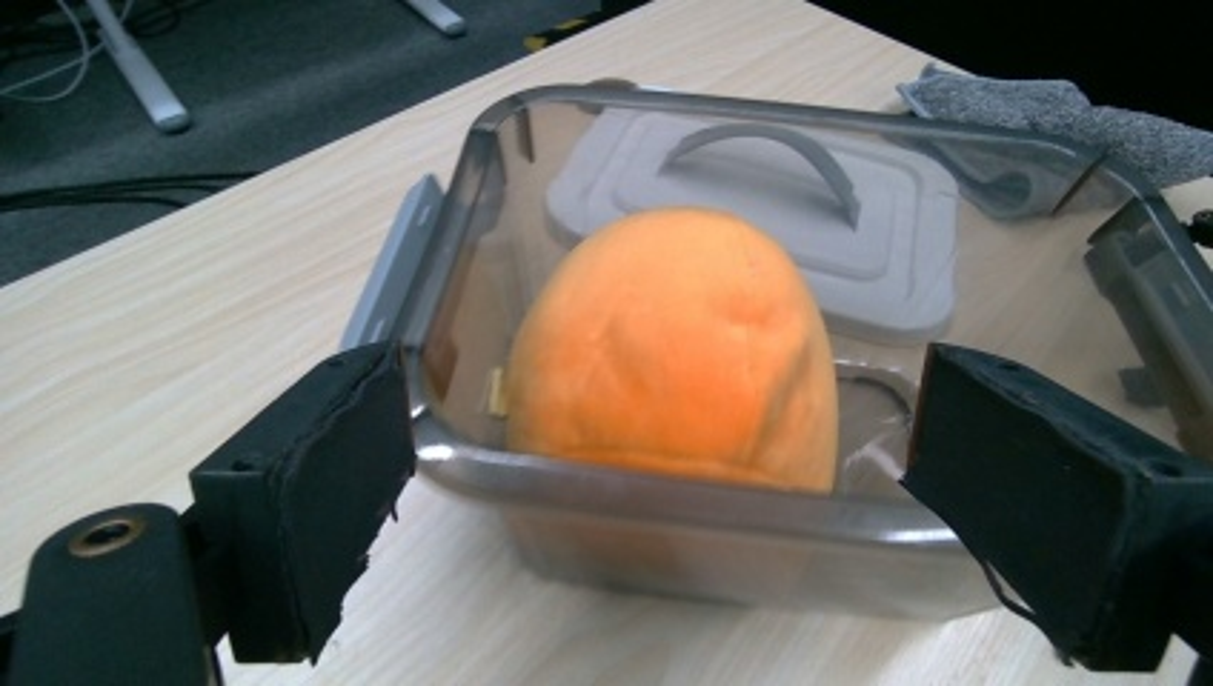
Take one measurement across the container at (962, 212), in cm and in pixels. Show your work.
Real span ≈ 18.6 cm
Edge pixels: (762, 605), (809, 107)
Span in the image = √((809 − 762)² + (605 − 107)²) = 500 px
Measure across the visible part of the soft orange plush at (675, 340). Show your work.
Real span ≈ 10.7 cm
Edge pixels: (524, 322), (831, 359)
Span in the image = √((831 − 524)² + (359 − 322)²) = 309 px
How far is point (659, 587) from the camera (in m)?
0.236
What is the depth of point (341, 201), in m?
0.380
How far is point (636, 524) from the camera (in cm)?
14.2
